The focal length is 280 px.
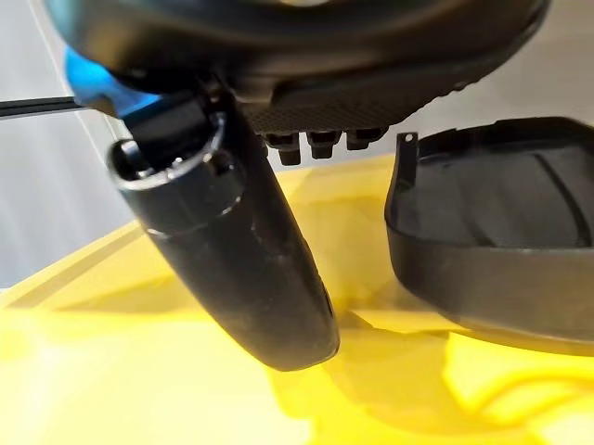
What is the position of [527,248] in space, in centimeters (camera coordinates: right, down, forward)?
(8.7, 0.7, 10.4)

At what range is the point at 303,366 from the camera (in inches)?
3.55

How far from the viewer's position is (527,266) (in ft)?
0.341

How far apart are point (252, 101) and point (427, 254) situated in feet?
0.331

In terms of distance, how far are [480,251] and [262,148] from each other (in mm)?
96

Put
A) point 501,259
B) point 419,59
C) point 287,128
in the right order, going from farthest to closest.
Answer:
point 501,259 > point 287,128 > point 419,59

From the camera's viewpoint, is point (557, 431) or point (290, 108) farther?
point (557, 431)

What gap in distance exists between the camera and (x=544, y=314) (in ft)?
0.348

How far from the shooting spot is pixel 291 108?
66mm

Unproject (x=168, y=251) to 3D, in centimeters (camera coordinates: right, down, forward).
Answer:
(-2.9, 0.5, 6.4)

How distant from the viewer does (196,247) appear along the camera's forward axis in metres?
0.061

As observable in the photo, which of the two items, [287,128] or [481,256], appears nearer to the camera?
[287,128]

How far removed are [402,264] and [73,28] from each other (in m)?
0.138

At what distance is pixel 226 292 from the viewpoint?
69mm

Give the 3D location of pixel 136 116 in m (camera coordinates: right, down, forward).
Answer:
(-0.029, -0.021, 0.052)

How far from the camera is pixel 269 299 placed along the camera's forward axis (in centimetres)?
7.1

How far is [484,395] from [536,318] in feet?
0.124

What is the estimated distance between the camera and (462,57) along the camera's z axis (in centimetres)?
5.1

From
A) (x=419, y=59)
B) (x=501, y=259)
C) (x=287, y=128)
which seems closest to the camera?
(x=419, y=59)

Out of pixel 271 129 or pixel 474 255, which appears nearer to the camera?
pixel 271 129

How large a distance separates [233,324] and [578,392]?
0.136m

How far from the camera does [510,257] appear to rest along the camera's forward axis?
0.348 ft

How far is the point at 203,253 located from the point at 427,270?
0.347 feet
